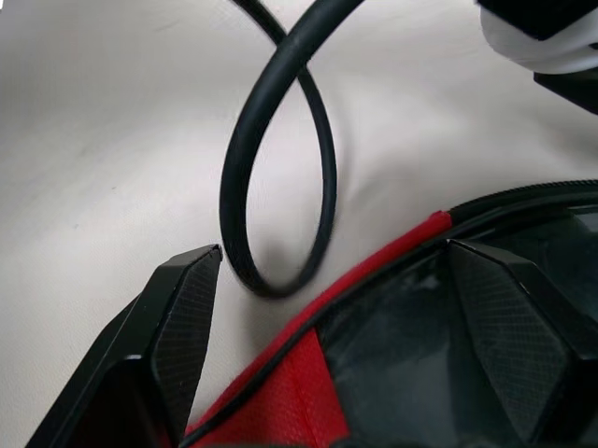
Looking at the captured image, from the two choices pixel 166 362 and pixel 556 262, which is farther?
pixel 556 262

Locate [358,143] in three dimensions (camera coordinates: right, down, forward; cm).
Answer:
(2.4, -3.0, 13.8)

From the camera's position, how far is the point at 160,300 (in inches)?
2.67

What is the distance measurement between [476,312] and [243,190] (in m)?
0.06

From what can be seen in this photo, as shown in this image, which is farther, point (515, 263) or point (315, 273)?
point (315, 273)

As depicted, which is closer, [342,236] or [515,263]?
[515,263]

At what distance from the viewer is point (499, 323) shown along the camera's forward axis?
7.7 cm

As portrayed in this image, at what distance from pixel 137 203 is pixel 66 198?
0.03 meters

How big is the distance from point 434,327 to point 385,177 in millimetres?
54

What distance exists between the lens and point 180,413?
6.8 centimetres

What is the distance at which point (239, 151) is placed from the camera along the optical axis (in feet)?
0.23

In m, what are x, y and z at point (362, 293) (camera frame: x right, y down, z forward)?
(0.018, 0.019, 0.100)

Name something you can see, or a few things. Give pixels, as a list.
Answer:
- black cable [280,169]

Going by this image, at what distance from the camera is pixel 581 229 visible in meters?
0.11

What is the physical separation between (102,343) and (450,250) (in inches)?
3.27

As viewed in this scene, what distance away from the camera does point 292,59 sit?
0.07 metres

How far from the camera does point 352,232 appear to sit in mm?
121

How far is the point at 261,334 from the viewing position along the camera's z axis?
10.6cm
